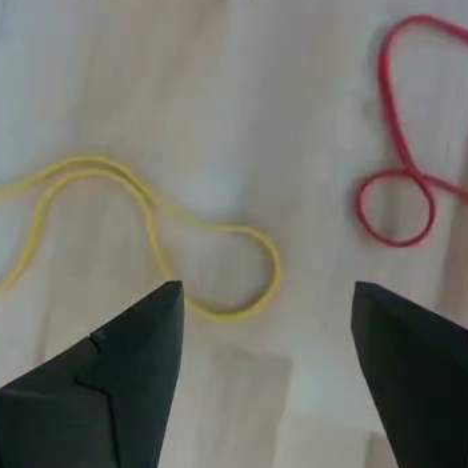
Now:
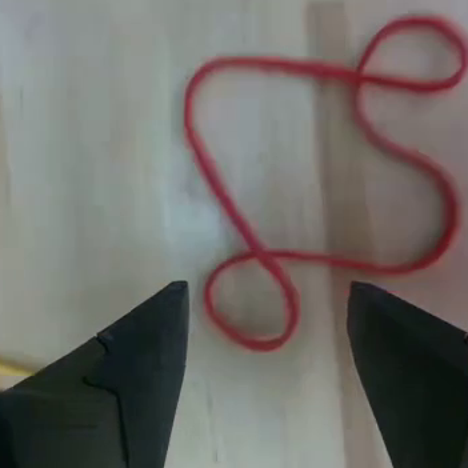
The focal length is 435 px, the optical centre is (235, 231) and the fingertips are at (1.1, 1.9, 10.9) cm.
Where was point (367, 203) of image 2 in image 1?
out of view
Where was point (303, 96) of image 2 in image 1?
out of view
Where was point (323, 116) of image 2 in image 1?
out of view
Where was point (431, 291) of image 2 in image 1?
out of view
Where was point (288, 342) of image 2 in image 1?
[421, 242]
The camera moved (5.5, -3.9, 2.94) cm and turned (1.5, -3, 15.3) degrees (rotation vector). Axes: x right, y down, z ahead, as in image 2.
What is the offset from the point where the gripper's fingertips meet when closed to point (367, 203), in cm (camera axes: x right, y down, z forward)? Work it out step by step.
In image 1: out of view, so can't triangulate
Estimated depth ~ 11.7 cm
Right of the camera = (x - centre x) * depth / focal length = (367 - 235) * 11.7 / 435 = 3.6 cm
Down from the camera = (y - centre y) * depth / focal length = (203 - 231) * 11.7 / 435 = -0.8 cm
Offset = (right, down, depth) - fingertips = (3.6, -0.8, 11.7) - (1.1, 1.9, 10.9) = (2.5, -2.7, 0.8) cm
Between the fingers? no
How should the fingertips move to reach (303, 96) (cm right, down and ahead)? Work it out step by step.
In image 1: out of view, so can't triangulate
Estimated depth ~ 11.8 cm
Right of the camera = (x - centre x) * depth / focal length = (303 - 235) * 11.8 / 435 = 1.8 cm
Down from the camera = (y - centre y) * depth / focal length = (96 - 231) * 11.8 / 435 = -3.7 cm
Offset = (right, down, depth) - fingertips = (1.8, -3.7, 11.8) - (1.1, 1.9, 10.9) = (0.7, -5.6, 0.9) cm
Between the fingers? no
